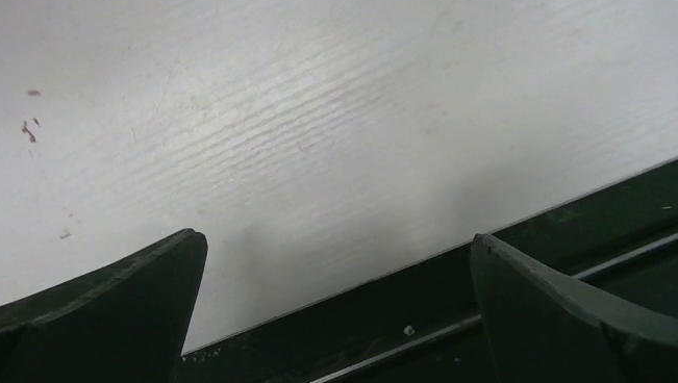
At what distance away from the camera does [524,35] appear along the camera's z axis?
6.82 inches

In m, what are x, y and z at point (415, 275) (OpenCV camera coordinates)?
(0.031, 0.034, 0.180)

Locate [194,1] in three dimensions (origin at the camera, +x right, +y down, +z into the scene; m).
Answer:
(-0.057, -0.075, 0.179)

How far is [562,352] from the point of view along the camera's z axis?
0.274ft

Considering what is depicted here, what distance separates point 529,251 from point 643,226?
1.81 inches

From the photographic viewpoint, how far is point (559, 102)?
17.4cm

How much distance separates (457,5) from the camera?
174 millimetres

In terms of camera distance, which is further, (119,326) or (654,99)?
(654,99)

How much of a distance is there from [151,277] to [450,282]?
114 mm

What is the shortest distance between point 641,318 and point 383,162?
0.11m

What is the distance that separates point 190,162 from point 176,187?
1.2 cm

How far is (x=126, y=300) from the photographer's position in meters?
0.10

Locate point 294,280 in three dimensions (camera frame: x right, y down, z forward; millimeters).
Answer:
(-18, 36, 182)

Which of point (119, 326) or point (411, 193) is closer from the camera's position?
point (119, 326)

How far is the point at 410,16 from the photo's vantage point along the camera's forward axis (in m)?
0.17

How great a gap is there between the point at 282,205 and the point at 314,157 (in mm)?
23

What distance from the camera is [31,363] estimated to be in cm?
7.2

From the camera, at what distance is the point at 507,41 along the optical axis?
0.17 metres

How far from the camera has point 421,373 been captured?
0.591 feet

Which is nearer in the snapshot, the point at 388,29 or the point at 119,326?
the point at 119,326

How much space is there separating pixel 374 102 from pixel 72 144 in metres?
0.12
